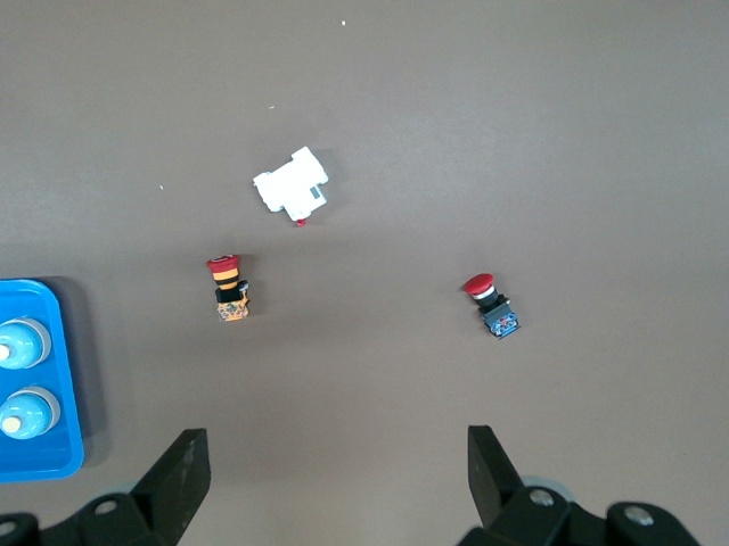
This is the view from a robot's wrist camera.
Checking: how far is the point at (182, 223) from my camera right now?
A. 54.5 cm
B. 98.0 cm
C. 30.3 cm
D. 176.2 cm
A
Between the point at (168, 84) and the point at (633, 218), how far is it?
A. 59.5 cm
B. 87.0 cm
A
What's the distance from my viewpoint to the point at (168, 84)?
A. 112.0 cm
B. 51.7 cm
B
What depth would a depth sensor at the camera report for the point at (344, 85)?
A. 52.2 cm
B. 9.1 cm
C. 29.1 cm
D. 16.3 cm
A
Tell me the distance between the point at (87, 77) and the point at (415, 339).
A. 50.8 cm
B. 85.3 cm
A
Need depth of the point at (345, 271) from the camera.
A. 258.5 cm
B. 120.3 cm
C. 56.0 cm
C
